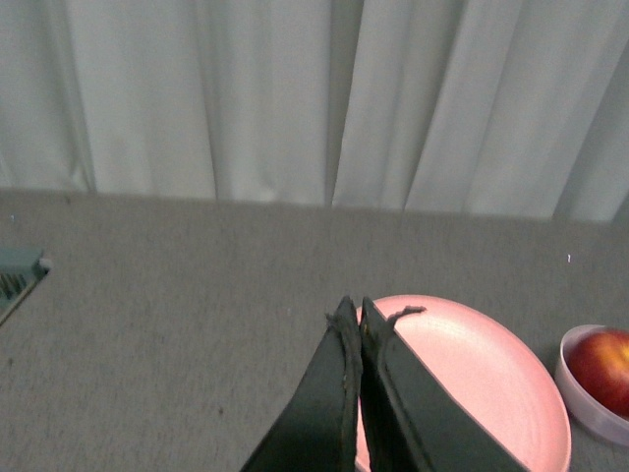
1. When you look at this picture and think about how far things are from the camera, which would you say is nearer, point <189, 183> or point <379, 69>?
Pretty sure it's point <379, 69>.
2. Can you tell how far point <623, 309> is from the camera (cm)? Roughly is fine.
Close to 53 cm.
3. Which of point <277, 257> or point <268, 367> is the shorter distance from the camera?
Going with point <268, 367>.
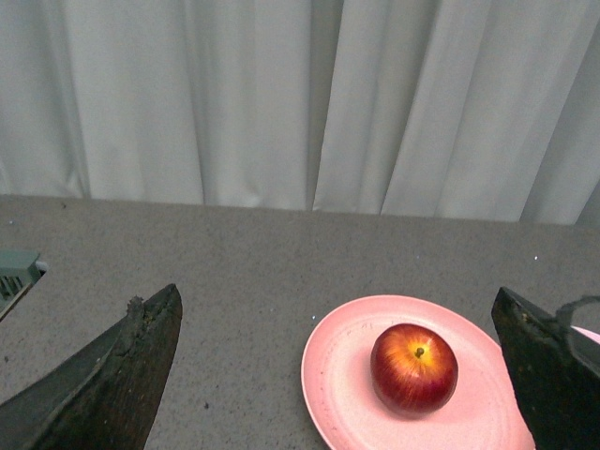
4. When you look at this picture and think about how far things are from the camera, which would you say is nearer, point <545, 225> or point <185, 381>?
Pretty sure it's point <185, 381>.
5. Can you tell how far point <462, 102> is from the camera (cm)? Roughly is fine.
Close to 58 cm.
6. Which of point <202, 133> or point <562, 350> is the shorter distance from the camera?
Going with point <562, 350>.
